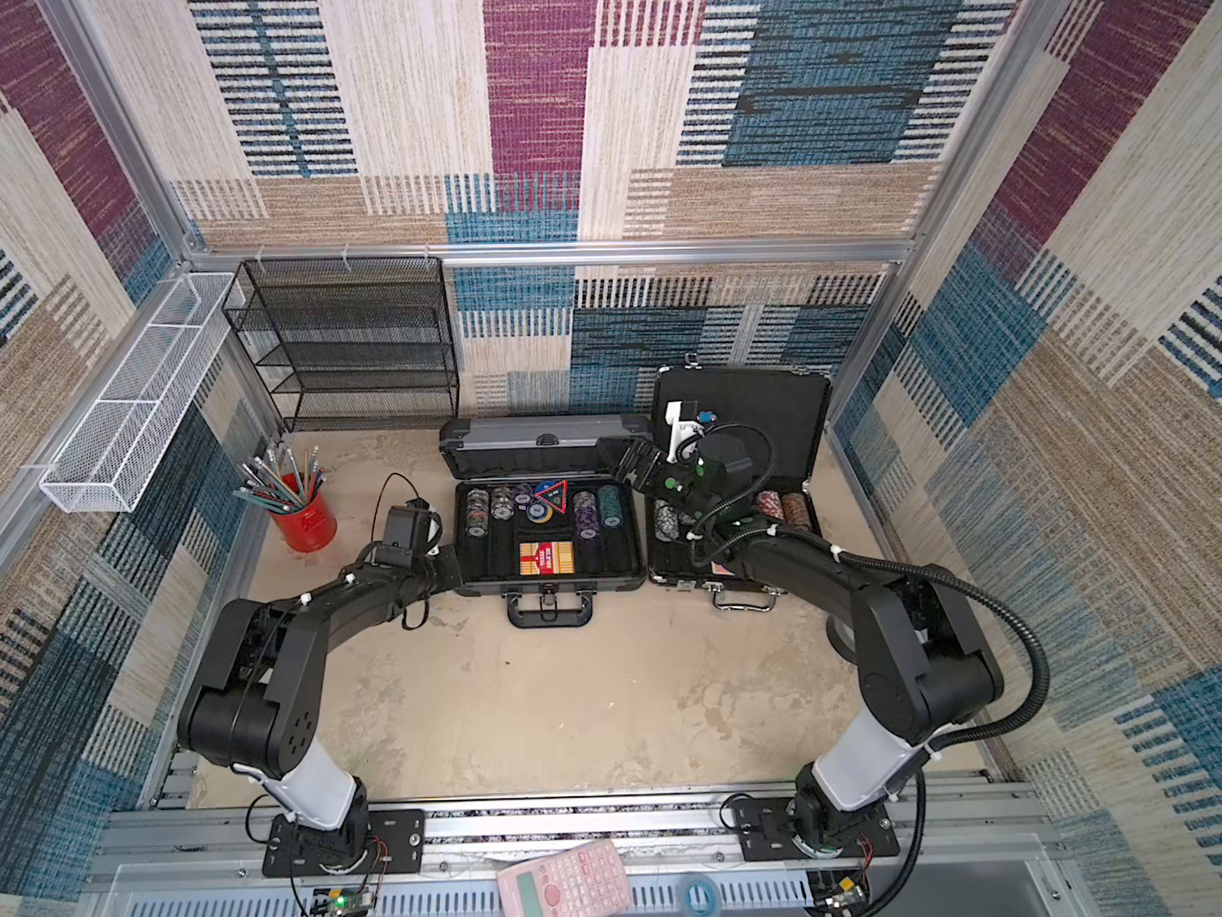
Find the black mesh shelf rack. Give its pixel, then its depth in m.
(340, 344), 1.121 m
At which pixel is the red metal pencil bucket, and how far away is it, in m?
(311, 527), 0.979 m
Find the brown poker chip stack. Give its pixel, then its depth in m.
(797, 521), 1.013 m
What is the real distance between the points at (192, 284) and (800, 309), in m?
1.053
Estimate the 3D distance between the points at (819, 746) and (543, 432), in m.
0.595
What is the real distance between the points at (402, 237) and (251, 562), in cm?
62.6
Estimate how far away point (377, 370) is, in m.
1.166
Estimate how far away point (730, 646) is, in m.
0.921
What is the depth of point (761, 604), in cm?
95.1
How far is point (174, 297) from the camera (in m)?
0.880
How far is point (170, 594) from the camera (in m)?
0.906
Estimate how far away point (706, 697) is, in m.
0.868
